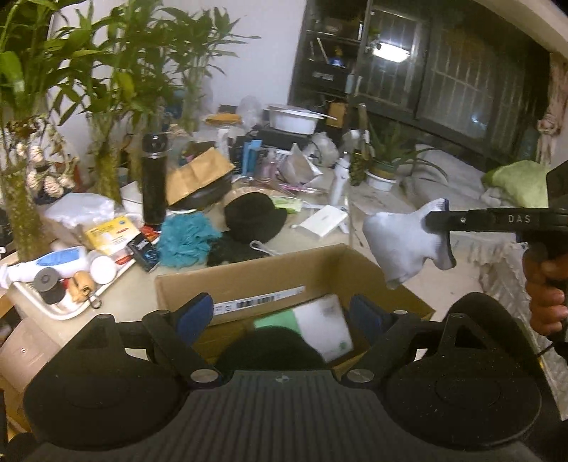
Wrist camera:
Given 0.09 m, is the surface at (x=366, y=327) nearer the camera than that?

No

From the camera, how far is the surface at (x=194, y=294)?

27.1 cm

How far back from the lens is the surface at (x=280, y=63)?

135.0 cm

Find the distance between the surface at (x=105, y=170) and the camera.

52.2 cm

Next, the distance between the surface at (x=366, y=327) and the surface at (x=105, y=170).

65.0 cm

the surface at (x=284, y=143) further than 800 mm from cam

Yes

